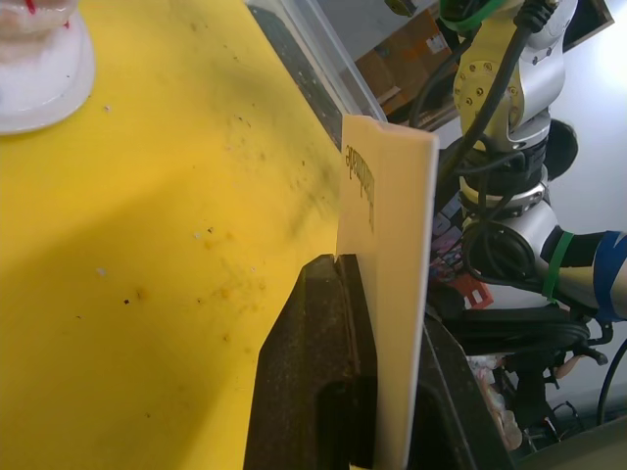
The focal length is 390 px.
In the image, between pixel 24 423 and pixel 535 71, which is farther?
pixel 535 71

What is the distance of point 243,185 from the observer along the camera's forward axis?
0.627 ft

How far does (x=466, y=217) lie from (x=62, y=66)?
0.32 m

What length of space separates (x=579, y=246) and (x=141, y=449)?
13.48 inches

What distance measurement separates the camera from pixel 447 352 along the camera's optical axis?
0.215 feet

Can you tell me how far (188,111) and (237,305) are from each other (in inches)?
3.83

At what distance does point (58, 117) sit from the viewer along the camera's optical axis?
0.12 m

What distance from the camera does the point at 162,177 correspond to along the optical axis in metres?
0.15

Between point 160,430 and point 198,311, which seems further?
point 198,311

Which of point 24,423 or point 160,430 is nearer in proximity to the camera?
point 24,423

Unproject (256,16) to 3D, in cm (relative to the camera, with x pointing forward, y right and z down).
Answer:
(33.1, -5.0, -19.0)

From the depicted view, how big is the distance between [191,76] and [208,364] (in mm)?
147

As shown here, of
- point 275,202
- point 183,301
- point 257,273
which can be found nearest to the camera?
point 183,301

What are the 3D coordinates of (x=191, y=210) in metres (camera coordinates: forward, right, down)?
(0.152, -0.048, -0.010)

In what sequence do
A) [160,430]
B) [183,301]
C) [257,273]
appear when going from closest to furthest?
1. [160,430]
2. [183,301]
3. [257,273]

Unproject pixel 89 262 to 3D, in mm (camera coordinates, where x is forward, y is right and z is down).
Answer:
(109, -64, 8)

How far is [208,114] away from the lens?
194 millimetres

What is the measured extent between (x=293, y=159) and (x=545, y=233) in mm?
228

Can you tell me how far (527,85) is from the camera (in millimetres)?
232

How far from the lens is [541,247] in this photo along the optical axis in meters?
0.32

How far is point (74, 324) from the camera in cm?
9.8

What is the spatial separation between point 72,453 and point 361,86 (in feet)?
1.44

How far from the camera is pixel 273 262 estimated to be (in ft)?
0.60
